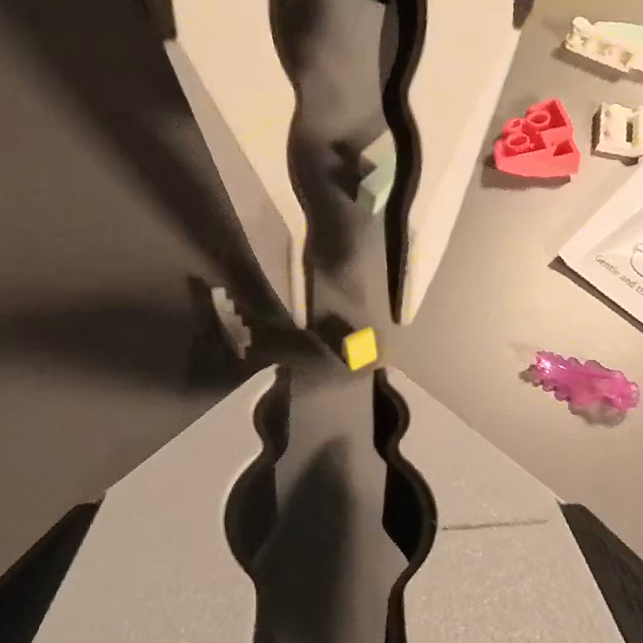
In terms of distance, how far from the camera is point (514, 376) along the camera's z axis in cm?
17.2

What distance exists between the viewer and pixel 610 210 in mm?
197

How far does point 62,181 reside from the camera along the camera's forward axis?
19.3cm

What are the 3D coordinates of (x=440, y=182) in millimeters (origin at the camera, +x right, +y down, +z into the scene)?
(25, -28, 150)

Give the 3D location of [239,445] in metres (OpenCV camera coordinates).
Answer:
(-0.013, 0.021, 0.106)

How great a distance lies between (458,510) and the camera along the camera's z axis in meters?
0.091

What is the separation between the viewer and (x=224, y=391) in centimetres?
16.5

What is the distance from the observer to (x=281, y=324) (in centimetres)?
17.5

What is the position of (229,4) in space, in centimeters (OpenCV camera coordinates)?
(-1.7, -5.7, 13.9)

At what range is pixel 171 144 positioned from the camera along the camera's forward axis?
0.202m

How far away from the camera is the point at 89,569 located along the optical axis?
8.1 centimetres

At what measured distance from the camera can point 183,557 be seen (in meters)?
0.083
